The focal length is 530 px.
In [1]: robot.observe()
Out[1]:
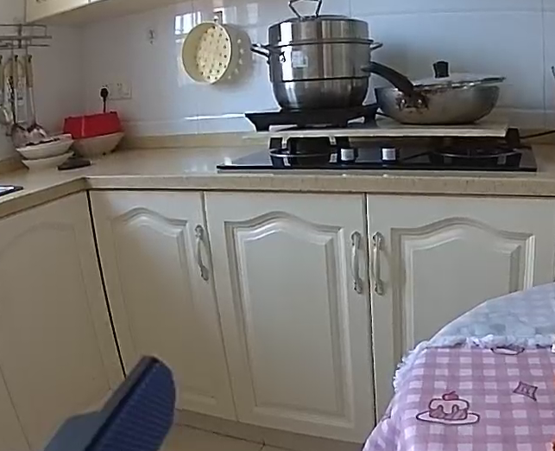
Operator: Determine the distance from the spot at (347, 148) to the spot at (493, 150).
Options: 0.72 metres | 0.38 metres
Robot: 0.38 metres
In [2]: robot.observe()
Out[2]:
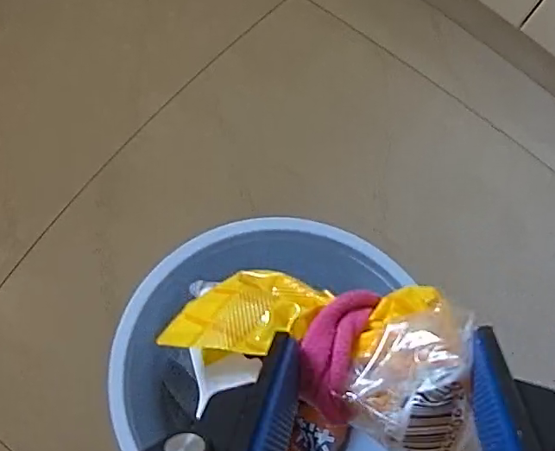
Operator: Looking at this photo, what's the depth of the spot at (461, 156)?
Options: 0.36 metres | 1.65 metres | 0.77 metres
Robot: 0.77 metres
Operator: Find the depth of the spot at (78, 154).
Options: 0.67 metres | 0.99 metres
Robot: 0.67 metres
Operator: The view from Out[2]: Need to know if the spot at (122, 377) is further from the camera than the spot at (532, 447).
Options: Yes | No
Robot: Yes
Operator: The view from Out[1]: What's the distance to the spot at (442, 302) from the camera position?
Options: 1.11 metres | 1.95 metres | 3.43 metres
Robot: 1.11 metres
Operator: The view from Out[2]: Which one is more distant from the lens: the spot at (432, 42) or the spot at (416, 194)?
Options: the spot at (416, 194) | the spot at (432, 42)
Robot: the spot at (432, 42)
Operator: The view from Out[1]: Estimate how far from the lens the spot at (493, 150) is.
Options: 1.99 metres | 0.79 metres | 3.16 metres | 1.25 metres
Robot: 1.25 metres
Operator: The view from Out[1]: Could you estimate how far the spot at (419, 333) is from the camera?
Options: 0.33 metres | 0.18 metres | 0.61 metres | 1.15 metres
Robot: 1.15 metres
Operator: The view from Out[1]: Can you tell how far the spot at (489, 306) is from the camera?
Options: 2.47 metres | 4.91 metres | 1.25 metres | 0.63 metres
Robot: 0.63 metres
